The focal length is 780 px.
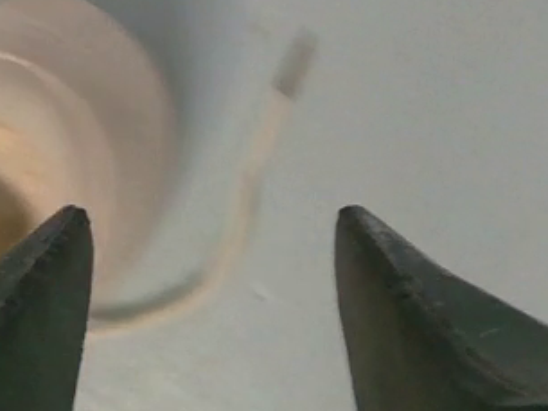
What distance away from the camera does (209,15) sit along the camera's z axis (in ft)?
0.827

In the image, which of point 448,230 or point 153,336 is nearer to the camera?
point 448,230

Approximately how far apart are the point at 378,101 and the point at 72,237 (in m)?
0.149

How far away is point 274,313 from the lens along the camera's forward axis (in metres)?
0.293

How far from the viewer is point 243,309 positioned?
0.965ft

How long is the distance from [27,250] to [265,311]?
0.600 feet

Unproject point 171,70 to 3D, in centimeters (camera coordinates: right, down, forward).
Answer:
(-3.5, -4.6, 26.1)

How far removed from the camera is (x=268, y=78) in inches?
10.16

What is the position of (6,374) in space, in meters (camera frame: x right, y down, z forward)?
(-0.032, 0.020, 0.093)

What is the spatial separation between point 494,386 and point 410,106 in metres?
0.194

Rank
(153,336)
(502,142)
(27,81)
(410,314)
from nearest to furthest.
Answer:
(410,314) → (27,81) → (502,142) → (153,336)

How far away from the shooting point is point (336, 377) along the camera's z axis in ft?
0.986

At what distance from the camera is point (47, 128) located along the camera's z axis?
221mm

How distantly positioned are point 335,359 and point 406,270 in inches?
7.65

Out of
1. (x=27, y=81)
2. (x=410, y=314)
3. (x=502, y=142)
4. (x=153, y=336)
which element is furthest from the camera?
(x=153, y=336)

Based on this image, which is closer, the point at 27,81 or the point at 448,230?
the point at 27,81

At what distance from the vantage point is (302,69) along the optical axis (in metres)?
0.255

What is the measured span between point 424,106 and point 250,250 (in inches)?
3.17

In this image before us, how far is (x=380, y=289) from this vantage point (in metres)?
0.112

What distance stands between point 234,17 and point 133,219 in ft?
0.247

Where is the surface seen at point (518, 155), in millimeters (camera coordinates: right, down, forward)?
(79, -17, 258)

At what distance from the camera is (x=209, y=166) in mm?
273
